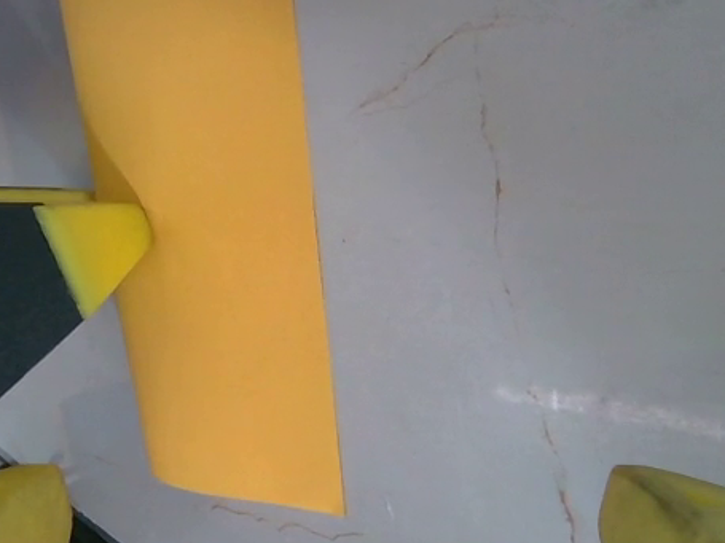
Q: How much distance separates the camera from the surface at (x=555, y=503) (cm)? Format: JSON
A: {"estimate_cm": 14.7}
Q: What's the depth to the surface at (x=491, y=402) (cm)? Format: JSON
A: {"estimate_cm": 15.3}
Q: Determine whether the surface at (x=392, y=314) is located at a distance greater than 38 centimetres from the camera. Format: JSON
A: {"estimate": false}
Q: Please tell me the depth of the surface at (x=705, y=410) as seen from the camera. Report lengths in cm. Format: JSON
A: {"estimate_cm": 12.0}
